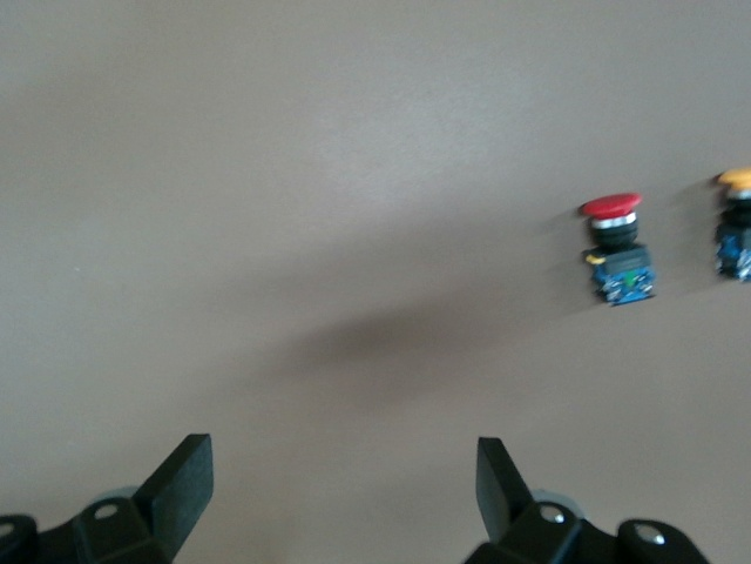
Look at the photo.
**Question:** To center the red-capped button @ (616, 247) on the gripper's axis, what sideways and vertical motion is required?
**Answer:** right 18.8 centimeters and up 6.7 centimeters

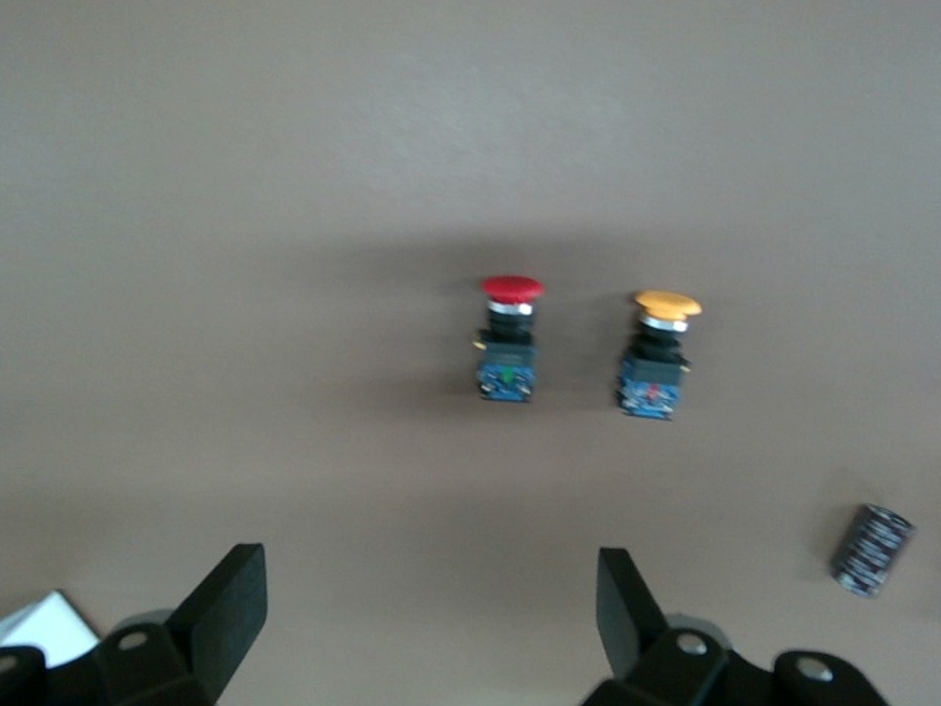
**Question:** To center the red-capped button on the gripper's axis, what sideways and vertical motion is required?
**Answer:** right 3.4 centimeters and up 4.4 centimeters

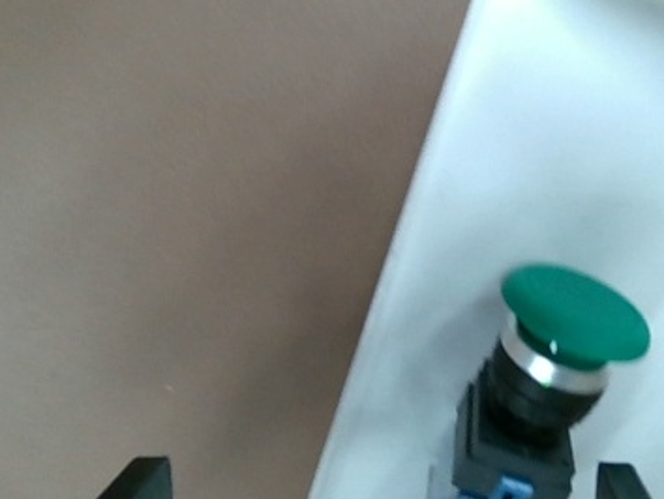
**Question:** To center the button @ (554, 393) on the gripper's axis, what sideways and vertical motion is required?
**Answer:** right 4.1 centimeters and up 1.2 centimeters

